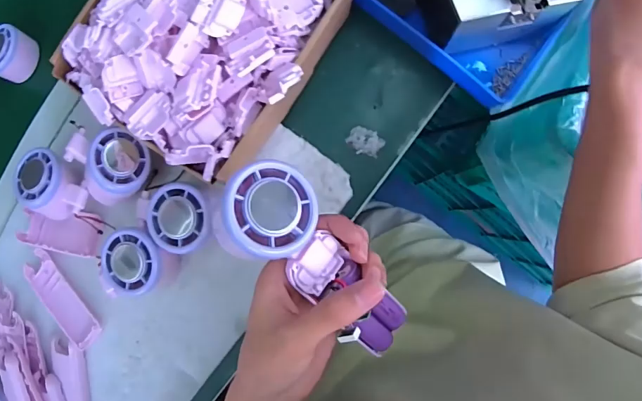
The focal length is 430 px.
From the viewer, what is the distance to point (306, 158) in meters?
0.374

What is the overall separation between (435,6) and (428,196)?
0.800 meters

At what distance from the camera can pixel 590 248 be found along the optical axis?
0.882 ft

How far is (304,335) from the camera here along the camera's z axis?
23.6 cm

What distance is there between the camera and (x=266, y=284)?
10.69 inches

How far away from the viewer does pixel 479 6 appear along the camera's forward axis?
0.292 m

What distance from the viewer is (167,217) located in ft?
1.069

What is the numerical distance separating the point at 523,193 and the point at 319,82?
0.837ft

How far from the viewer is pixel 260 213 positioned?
0.237 m

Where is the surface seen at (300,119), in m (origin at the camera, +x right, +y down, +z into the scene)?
(-0.019, -0.071, 0.380)

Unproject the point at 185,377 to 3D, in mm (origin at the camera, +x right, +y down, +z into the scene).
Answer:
(-131, 169, 374)

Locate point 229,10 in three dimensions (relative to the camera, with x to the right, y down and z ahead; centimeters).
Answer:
(-6.9, -13.4, 28.5)

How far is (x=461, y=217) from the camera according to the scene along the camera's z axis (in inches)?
44.03

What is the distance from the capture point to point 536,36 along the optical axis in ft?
1.197
